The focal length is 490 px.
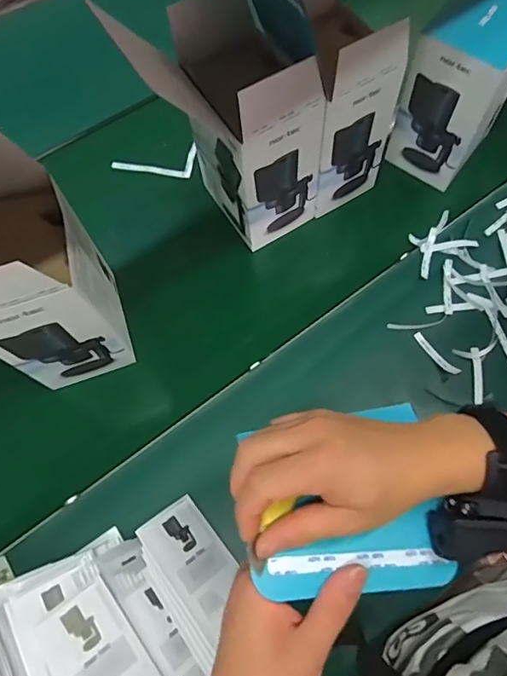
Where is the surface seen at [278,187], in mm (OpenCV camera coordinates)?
(33, -199, 637)

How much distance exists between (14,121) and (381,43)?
2.706 ft

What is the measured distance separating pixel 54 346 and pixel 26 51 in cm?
74.3

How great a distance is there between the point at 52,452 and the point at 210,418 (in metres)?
0.231

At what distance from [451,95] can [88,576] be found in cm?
72.2

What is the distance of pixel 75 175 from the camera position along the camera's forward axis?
0.802 m

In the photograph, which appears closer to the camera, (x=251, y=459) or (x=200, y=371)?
(x=251, y=459)

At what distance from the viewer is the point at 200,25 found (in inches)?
20.87

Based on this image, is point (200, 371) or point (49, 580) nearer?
point (49, 580)

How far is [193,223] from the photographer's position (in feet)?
2.691

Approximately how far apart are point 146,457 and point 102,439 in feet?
0.437

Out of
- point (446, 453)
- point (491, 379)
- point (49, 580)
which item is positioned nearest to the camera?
point (446, 453)

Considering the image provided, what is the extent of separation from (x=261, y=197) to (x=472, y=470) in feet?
1.470

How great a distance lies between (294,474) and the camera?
0.971ft

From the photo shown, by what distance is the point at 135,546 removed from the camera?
0.593 m

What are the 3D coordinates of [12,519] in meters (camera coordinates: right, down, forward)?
(-0.311, 0.234, 0.671)

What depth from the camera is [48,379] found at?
0.649 meters

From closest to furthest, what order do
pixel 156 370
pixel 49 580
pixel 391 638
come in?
pixel 391 638 → pixel 49 580 → pixel 156 370

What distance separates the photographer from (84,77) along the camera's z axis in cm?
102.0

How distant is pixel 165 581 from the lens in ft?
1.832

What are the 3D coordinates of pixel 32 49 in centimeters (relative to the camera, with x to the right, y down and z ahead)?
(-43.7, -57.3, 97.7)

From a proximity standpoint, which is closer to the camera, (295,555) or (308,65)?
(295,555)

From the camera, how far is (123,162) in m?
0.815
